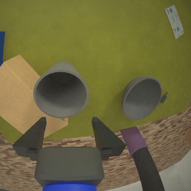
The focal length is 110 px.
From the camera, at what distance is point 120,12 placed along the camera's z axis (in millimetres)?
188

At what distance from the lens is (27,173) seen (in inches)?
62.08

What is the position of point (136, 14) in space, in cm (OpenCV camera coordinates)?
(9.9, -17.3, 19.4)

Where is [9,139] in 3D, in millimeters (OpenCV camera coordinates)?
(-287, 150, 280)

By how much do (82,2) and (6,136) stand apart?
1.419 feet

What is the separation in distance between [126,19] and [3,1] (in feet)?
0.830

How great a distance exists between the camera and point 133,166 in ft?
7.061

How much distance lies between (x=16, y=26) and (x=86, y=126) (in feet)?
1.003

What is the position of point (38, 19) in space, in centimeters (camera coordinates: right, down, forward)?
(-9.6, -14.7, 15.9)

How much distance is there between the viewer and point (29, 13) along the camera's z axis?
14.7cm

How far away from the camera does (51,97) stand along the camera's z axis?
0.576 feet

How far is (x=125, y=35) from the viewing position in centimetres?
21.4

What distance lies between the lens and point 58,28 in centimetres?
17.8

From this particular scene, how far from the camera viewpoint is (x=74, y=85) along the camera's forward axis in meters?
0.207

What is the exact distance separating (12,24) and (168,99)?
479 millimetres

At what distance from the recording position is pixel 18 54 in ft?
0.586
